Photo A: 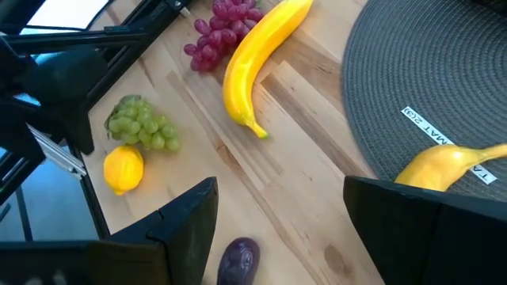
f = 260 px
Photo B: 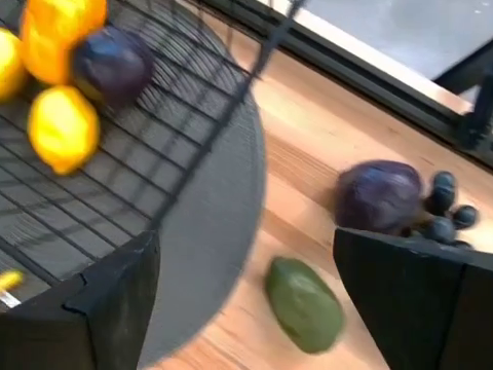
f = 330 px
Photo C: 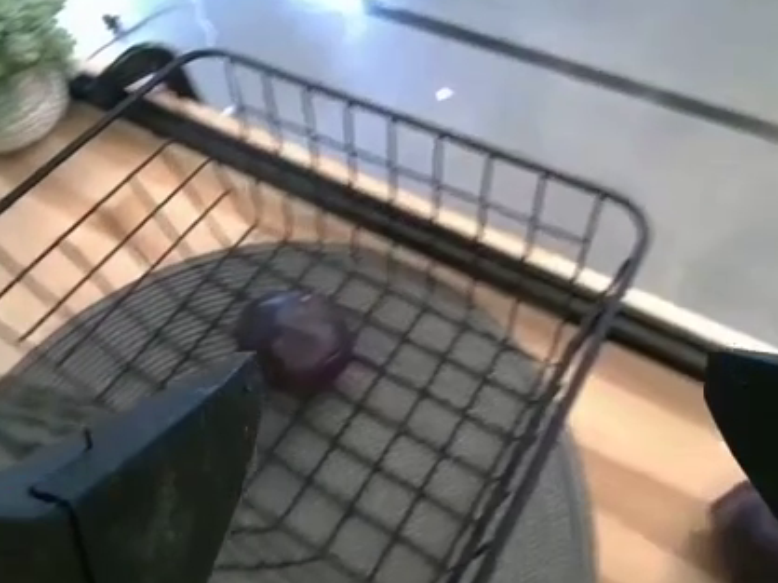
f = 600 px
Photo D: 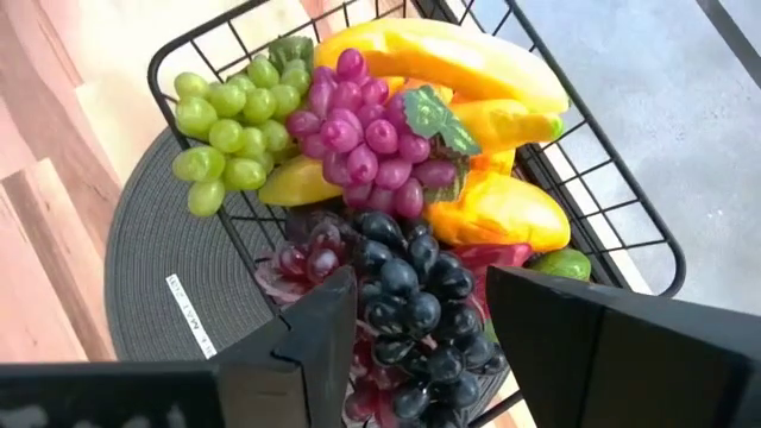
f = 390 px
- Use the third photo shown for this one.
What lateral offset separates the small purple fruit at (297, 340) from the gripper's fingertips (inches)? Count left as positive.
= 3.3
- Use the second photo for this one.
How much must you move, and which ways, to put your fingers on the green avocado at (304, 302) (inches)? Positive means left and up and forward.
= (-2.0, -4.1, 3.7)
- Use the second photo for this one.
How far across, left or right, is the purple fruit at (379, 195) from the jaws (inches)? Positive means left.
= -3.9
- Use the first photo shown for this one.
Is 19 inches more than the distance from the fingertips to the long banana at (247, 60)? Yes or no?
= yes
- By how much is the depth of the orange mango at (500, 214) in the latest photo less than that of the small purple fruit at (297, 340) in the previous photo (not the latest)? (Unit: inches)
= 3.4
